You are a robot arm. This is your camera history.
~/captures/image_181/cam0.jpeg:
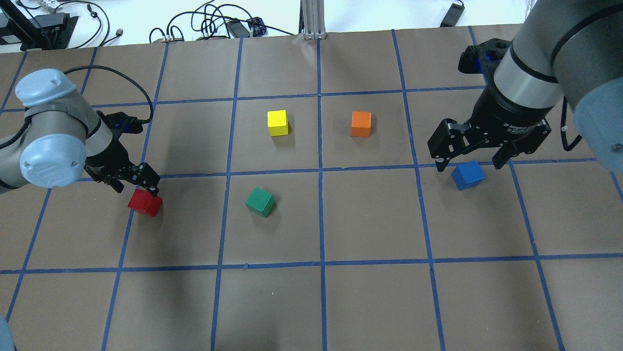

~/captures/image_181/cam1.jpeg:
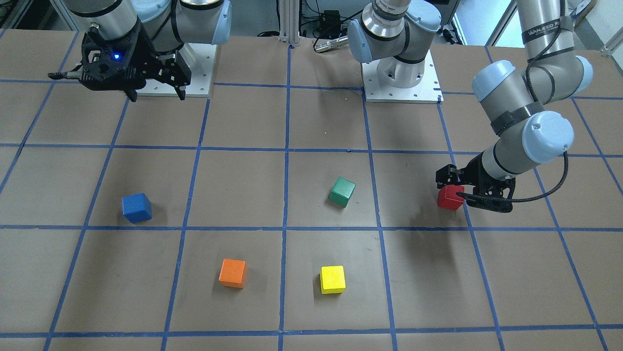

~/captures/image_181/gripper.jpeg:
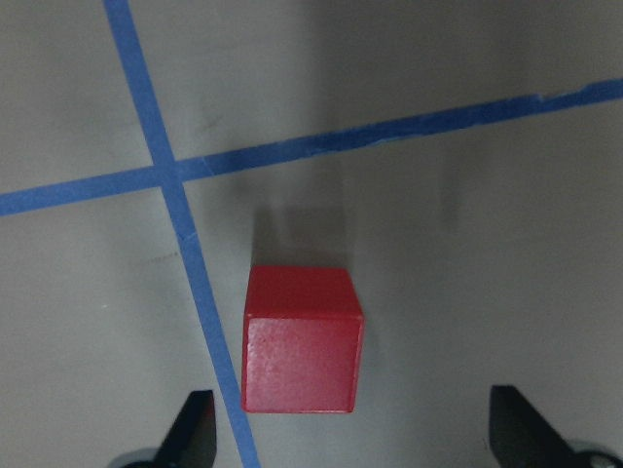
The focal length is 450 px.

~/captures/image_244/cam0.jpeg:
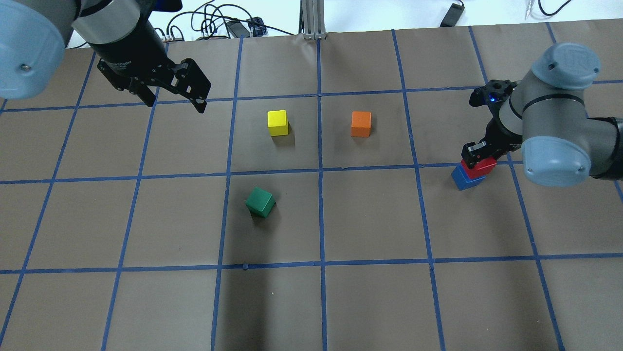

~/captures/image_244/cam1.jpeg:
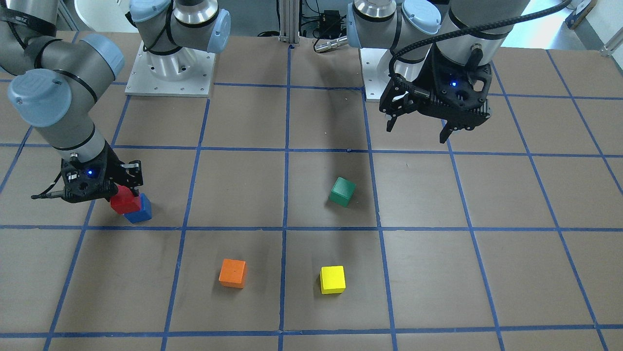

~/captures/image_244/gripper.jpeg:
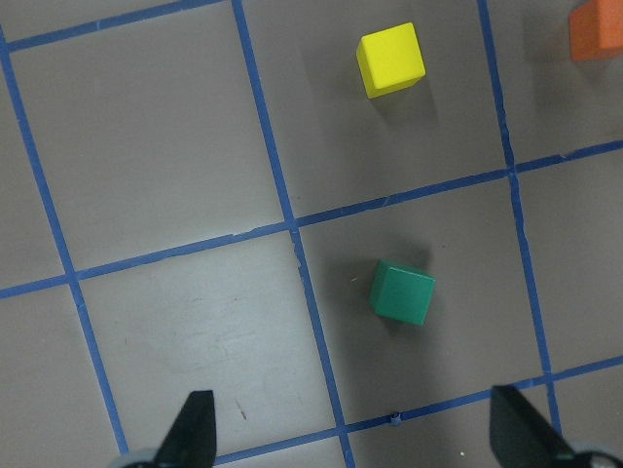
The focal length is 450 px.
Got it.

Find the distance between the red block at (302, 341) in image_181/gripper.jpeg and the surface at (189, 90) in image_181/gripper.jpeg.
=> 0.119m.
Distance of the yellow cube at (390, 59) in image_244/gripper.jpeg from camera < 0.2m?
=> No.
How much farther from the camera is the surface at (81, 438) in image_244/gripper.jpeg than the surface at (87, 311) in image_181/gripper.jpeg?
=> 0.271m.
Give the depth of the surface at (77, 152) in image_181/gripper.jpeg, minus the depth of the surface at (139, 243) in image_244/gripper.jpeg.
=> -0.274m.
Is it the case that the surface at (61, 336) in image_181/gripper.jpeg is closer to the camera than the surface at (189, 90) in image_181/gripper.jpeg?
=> No.
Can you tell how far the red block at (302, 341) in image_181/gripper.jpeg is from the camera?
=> 0.189m.
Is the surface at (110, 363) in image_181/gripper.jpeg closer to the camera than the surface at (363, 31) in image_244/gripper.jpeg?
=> Yes.
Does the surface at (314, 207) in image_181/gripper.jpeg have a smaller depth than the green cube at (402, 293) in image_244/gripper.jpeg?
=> Yes.
